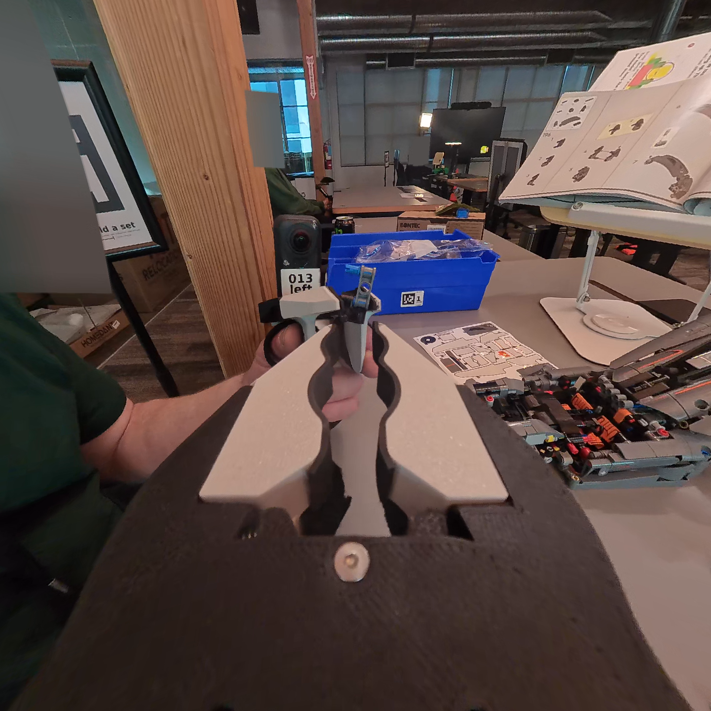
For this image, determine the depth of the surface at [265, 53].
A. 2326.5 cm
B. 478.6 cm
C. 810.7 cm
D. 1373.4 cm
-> B
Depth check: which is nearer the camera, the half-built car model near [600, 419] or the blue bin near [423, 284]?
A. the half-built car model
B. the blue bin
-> A
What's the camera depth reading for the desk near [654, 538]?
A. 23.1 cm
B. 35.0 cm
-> A
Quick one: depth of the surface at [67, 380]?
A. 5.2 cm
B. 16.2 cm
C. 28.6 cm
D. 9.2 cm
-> C
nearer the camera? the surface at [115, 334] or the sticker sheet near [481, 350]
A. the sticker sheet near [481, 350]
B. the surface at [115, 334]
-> A
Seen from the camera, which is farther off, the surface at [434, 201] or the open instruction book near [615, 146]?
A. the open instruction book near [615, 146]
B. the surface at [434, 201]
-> B
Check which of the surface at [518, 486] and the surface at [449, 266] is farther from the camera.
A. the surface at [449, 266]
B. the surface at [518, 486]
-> A
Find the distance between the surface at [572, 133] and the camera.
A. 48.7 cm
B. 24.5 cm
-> A
